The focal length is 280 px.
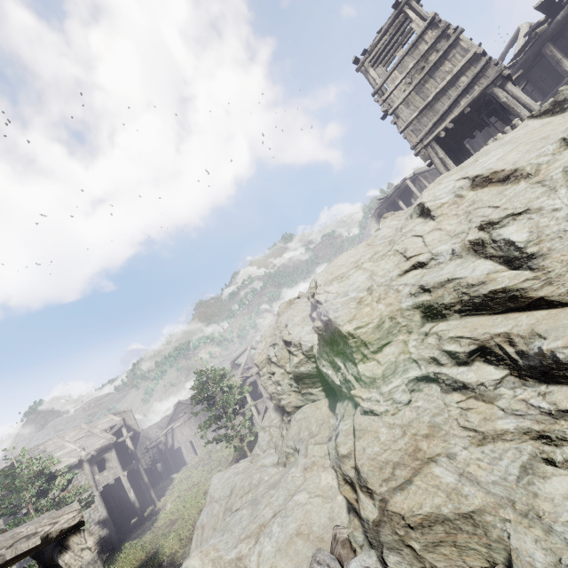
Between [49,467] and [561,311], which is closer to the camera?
[561,311]

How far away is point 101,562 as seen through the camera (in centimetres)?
520

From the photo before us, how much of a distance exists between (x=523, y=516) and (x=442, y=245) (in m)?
4.07

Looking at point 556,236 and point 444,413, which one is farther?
point 444,413

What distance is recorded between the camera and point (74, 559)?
5.08 meters

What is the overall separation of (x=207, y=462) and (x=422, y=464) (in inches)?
1329

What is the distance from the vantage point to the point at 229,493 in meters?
11.8

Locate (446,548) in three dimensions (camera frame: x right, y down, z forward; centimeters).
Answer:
(230, 375, 402)

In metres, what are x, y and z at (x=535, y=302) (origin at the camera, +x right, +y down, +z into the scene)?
(3.73, 0.27, 4.21)

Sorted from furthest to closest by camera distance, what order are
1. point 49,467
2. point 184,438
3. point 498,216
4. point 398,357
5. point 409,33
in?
1. point 184,438
2. point 49,467
3. point 409,33
4. point 398,357
5. point 498,216

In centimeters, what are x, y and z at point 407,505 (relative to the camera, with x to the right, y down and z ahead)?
(187, 335, 430)

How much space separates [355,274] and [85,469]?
2921cm

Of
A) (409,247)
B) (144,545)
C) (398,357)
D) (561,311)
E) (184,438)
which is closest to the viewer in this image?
(561,311)

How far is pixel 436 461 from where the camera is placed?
4.41 m

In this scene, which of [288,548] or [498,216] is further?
[288,548]

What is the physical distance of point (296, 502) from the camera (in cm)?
725

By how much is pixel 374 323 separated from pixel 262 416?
26.5 metres

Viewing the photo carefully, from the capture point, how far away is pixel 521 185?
470 centimetres

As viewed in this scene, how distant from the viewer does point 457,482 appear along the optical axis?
13.5ft

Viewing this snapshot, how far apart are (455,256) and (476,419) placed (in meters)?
2.71

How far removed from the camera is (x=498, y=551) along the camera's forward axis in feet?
12.0

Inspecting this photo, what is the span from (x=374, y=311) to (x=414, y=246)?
1.63m

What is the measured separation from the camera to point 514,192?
470cm
